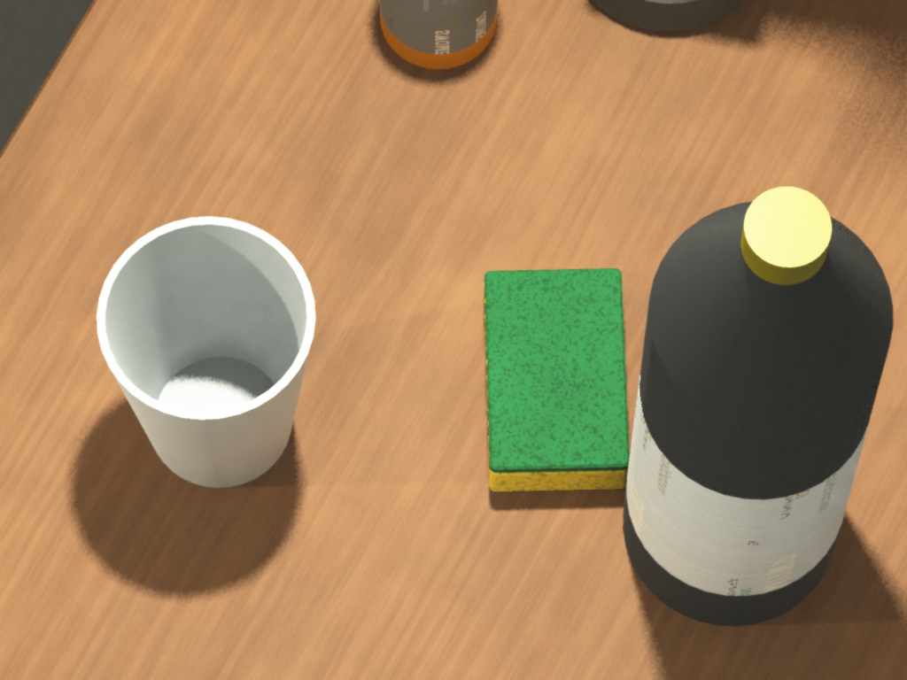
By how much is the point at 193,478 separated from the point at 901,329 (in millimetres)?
302

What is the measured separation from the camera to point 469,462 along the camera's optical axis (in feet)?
5.705

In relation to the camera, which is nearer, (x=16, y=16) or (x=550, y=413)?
(x=550, y=413)

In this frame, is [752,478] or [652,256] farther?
[652,256]

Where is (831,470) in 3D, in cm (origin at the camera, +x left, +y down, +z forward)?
(-14.0, 4.9, 156.6)

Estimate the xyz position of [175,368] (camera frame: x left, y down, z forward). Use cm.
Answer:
(11.5, 1.2, 174.5)

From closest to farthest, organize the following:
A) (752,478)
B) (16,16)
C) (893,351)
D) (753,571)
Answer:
(752,478), (753,571), (893,351), (16,16)

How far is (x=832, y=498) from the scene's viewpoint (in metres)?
1.603

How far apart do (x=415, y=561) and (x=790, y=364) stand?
291mm

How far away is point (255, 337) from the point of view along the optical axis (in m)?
1.728

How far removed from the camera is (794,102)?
1800 mm

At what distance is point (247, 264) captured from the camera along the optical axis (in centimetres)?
167.6

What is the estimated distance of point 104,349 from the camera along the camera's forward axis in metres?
1.634

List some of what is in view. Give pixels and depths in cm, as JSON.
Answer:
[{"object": "sponge", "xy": [555, 380], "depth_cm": 172.1}, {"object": "cup", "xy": [209, 344], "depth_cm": 174.2}]

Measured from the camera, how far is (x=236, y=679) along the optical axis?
5.592 ft

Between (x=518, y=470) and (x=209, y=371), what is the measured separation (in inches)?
5.50

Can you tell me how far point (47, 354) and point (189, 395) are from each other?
0.063 m

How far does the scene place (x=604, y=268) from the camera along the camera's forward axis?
1740mm
